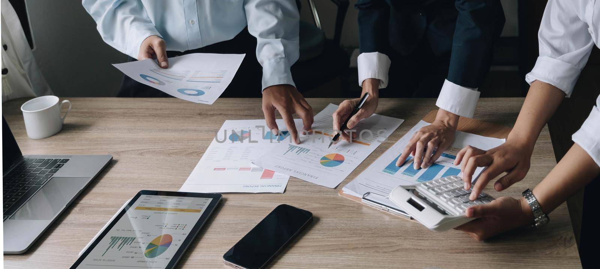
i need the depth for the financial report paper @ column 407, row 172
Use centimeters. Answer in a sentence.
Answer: From the lens, the financial report paper @ column 407, row 172 is about 92.8 cm away.
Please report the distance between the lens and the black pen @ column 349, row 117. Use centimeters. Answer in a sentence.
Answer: In this image, the depth of the black pen @ column 349, row 117 is roughly 109.0 cm.
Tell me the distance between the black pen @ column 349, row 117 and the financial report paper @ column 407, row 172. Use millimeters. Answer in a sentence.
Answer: Going straight from the black pen @ column 349, row 117 to the financial report paper @ column 407, row 172 covers 205 mm.
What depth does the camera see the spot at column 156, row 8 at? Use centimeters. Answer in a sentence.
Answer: Seen from the camera, the spot at column 156, row 8 lies at a depth of 130.5 cm.
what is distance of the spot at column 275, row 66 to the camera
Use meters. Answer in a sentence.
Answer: Seen from the camera, the spot at column 275, row 66 lies at a depth of 1.209 m.
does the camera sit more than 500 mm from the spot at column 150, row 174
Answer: Yep
